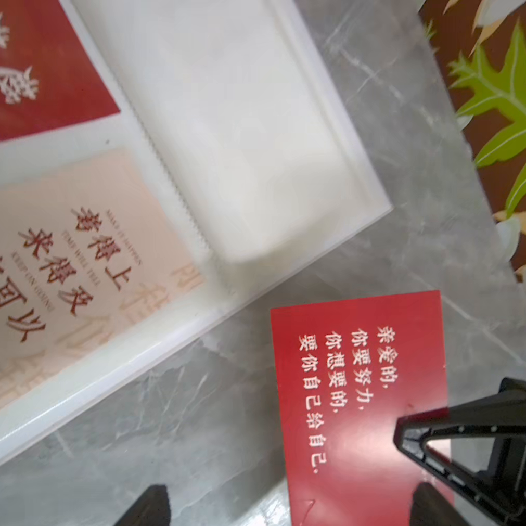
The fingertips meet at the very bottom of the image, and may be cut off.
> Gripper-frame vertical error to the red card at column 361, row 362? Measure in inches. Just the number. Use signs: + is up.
-1.0
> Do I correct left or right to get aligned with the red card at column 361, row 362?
right
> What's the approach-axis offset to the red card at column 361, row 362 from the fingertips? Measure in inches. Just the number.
3.9
